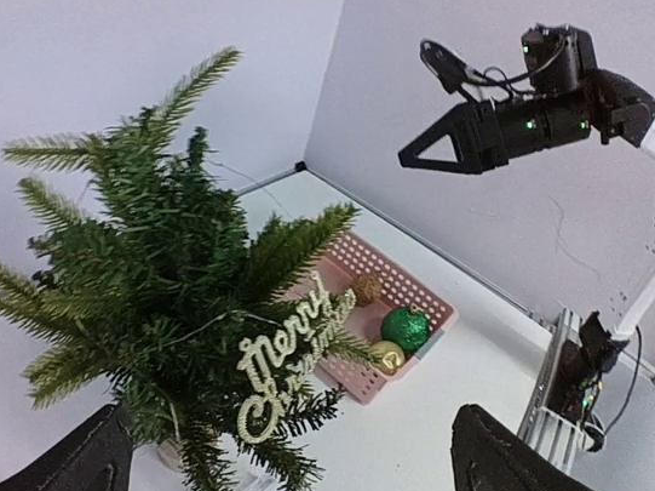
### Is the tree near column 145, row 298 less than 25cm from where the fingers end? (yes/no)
Yes

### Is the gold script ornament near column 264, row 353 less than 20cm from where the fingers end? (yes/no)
Yes

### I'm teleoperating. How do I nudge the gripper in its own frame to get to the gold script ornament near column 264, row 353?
Left by 1.6cm; down by 6.7cm; forward by 9.9cm

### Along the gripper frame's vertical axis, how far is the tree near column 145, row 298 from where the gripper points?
Down by 4.5cm

